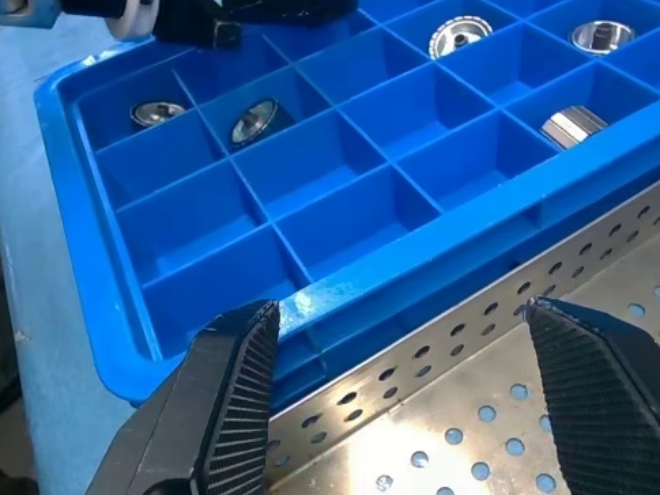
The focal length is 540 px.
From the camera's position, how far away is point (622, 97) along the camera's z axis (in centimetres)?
24.0

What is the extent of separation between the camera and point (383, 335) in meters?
0.200

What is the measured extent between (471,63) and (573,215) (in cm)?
11.0

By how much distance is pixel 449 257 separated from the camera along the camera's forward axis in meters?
0.180

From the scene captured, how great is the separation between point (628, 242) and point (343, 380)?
13.8 cm

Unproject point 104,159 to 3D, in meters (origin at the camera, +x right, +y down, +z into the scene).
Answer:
(-0.112, -0.043, 0.268)

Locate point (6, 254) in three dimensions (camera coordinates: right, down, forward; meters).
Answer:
(-0.185, 0.004, 0.308)

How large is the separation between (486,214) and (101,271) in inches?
5.31

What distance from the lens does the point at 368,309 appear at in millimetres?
180

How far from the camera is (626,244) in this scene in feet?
0.726

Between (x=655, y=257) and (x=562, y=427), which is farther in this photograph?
(x=655, y=257)

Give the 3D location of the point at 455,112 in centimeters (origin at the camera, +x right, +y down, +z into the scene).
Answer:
(6.3, -6.8, 26.8)

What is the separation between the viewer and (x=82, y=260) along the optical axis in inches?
7.72

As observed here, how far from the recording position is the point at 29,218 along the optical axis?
12.63 inches

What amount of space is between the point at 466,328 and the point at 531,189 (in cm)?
5.5

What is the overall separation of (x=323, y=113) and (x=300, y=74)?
0.039 m

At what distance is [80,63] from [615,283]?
0.294m

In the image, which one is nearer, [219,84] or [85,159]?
[85,159]

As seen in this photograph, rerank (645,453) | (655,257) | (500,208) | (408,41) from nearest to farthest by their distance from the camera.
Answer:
(645,453) → (500,208) → (655,257) → (408,41)

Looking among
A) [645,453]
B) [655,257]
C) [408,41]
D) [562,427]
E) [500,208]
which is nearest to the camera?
[645,453]

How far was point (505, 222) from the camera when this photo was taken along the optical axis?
0.181 metres

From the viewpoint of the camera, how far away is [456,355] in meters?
0.206
